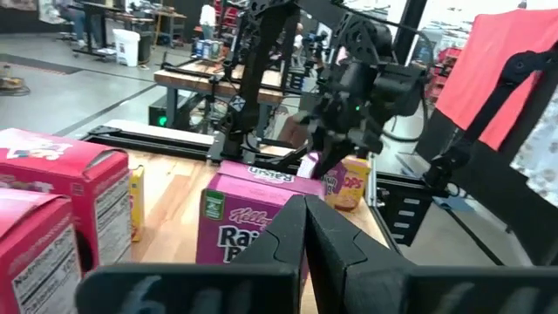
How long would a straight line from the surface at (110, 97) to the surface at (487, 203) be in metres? about 4.63 meters
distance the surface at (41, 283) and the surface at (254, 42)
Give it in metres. about 0.60 meters
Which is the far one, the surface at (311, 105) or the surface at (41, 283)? the surface at (311, 105)
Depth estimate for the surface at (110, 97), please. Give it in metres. about 3.64 meters
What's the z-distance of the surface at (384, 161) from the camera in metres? about 3.44 meters
